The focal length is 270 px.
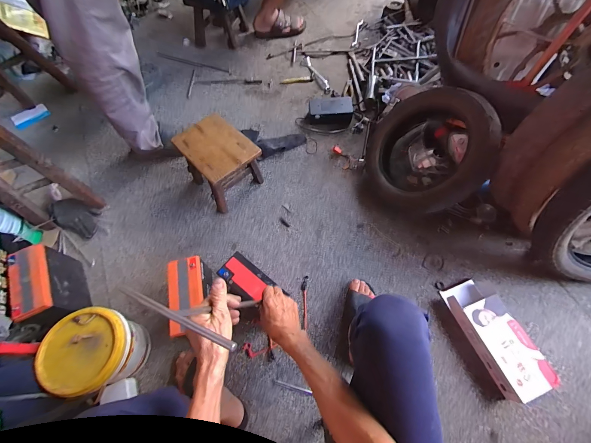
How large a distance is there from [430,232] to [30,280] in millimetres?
1154

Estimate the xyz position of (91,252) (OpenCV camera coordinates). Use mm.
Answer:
(-680, 104, 904)

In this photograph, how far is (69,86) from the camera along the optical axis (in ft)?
3.92

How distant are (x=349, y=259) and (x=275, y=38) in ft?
3.85

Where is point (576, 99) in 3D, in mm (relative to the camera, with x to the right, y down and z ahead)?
(559, -243, 540)

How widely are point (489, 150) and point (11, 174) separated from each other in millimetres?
1628

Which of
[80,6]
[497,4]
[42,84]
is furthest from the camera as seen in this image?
[42,84]

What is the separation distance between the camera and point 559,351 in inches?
29.27

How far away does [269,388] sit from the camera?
2.365ft

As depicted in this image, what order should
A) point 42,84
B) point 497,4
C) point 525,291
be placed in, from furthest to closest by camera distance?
point 42,84
point 525,291
point 497,4

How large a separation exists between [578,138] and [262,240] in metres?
0.79

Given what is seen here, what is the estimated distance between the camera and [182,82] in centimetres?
121.1

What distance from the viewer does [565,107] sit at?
1.823 ft

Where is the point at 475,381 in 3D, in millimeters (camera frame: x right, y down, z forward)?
(476, 425, 718)

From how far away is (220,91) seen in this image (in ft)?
3.88

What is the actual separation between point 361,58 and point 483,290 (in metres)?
1.08

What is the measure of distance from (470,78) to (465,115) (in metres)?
0.17

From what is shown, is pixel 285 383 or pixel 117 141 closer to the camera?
pixel 285 383

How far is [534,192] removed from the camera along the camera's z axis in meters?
0.67

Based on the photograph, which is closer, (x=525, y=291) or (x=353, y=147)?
(x=525, y=291)

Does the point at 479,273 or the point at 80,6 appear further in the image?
the point at 479,273

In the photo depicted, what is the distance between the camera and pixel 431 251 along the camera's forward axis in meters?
0.86

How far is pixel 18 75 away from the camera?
120.1 centimetres
